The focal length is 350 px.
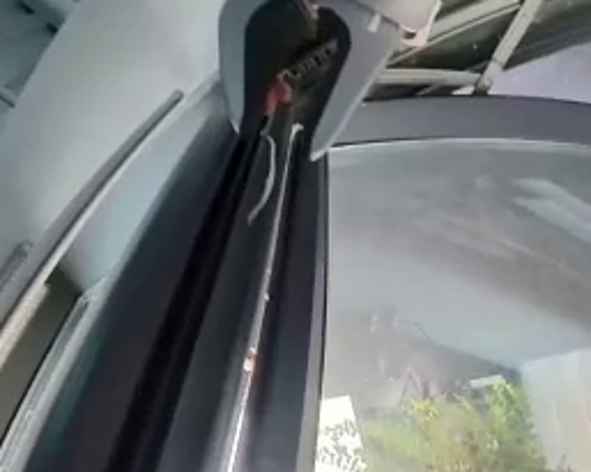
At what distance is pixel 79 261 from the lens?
2.338ft

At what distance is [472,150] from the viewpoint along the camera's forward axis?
1.439 feet

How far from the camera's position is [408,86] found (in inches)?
17.91

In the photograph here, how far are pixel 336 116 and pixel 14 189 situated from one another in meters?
0.738

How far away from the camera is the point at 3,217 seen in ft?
2.244

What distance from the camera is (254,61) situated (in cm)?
23.4

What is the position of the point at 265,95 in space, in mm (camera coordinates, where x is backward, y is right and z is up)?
(-258, -18, 99)

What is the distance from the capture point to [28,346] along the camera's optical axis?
23.96 inches

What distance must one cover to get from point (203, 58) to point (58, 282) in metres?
0.622

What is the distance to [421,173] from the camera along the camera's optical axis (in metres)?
0.404

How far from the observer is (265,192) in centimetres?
21.7

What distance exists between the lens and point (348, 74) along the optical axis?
0.734 feet

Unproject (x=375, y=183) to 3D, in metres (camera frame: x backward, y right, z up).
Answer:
(-0.397, 0.085, 0.057)

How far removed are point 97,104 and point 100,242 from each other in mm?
282

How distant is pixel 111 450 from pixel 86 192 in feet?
0.859

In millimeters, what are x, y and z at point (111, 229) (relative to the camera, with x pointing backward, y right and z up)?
(-652, -356, 32)
